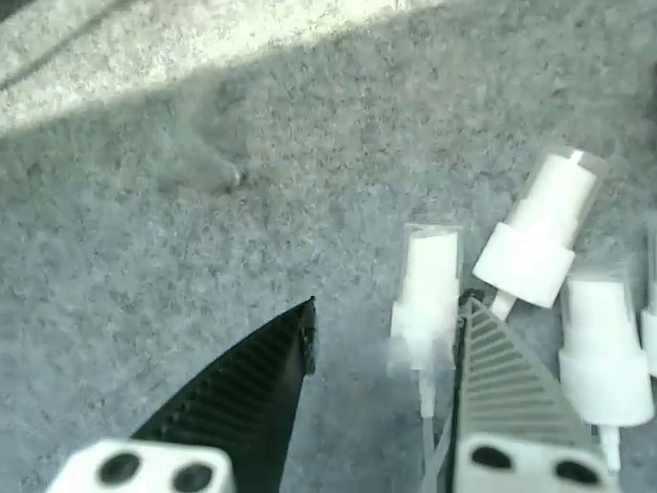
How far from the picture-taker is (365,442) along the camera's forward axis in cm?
16.0

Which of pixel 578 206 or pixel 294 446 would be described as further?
pixel 294 446

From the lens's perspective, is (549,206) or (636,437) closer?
(549,206)

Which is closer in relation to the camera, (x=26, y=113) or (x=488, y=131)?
(x=488, y=131)

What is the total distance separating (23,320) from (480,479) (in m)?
0.177

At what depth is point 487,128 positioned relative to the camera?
0.455 feet

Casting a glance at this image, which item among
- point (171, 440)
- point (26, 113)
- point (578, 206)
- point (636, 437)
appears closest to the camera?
point (171, 440)

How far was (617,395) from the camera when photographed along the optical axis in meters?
0.124

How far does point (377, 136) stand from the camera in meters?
0.145

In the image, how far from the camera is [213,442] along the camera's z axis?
0.083m

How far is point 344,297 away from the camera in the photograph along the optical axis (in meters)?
0.154

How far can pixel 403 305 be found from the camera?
0.131 metres

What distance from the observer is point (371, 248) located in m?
0.150

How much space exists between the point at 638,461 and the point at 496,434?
0.100m

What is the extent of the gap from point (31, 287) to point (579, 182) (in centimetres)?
18.8

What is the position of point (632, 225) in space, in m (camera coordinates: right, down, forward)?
(0.089, -0.006, 0.135)

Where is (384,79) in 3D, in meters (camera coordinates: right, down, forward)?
(0.017, -0.051, 0.142)

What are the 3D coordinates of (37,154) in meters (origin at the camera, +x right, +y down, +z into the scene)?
(-0.104, -0.033, 0.166)

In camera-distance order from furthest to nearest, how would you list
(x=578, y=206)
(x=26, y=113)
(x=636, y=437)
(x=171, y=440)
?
1. (x=26, y=113)
2. (x=636, y=437)
3. (x=578, y=206)
4. (x=171, y=440)

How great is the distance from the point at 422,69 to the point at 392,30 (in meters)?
0.015

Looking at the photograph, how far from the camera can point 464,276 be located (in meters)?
0.146

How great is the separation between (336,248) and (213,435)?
0.258 feet

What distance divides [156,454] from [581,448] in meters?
0.070
